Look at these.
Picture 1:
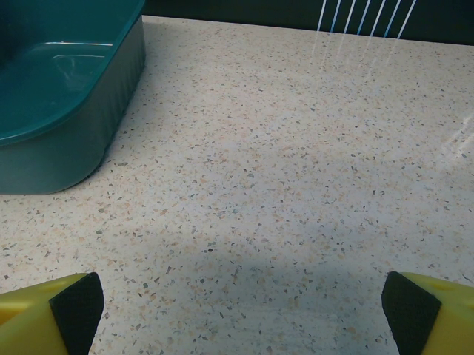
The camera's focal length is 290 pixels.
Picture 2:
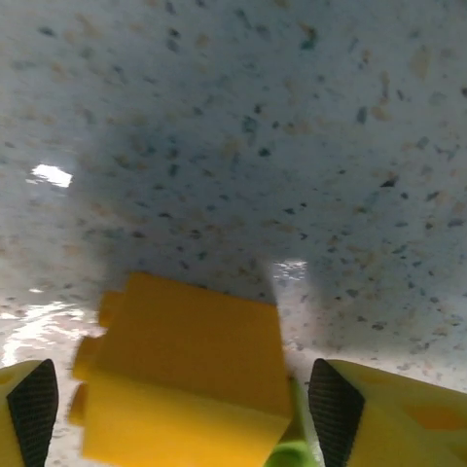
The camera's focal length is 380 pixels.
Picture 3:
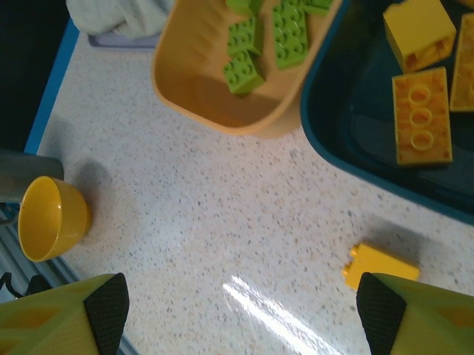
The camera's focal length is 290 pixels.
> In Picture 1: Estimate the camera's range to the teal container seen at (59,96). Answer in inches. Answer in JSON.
{"answer_in": 10.9}
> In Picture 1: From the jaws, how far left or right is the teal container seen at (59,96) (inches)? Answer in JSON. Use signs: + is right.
{"right_in": -6.9}
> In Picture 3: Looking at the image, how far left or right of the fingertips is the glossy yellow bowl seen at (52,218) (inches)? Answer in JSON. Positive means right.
{"right_in": -10.9}
